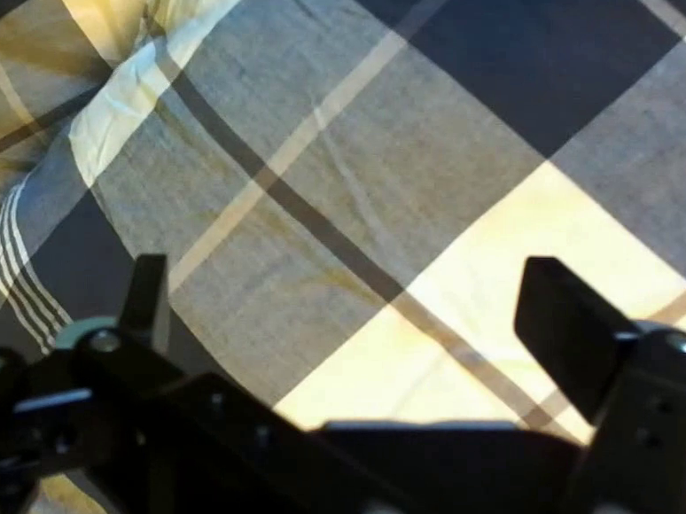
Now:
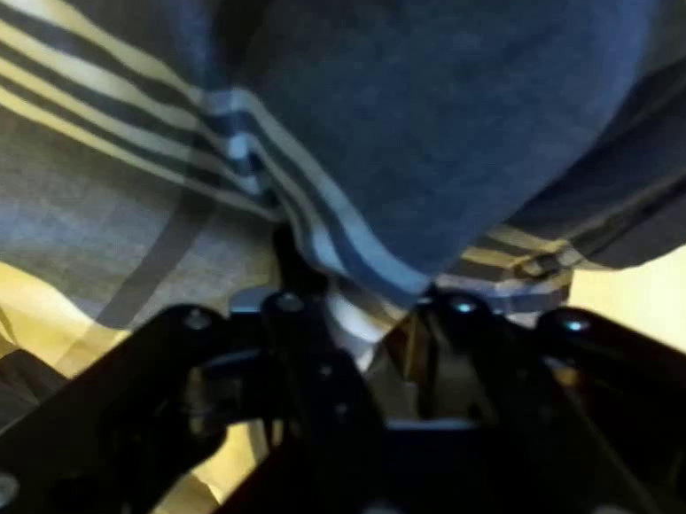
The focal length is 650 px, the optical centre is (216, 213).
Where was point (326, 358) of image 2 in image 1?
on the gripper
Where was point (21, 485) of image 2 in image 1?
on the gripper
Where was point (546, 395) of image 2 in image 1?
on the gripper
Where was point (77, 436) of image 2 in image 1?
on the gripper
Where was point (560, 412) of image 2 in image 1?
on the gripper
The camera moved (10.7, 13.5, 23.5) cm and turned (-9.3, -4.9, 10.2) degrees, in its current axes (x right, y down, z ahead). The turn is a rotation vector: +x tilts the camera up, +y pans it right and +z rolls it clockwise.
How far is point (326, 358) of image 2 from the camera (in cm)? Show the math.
Same point in image 1: it moves with the camera, so can't triangulate
Depth ~ 10.2 cm
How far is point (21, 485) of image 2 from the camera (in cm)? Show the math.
Same point in image 1: it moves with the camera, so can't triangulate
Depth ~ 8.3 cm
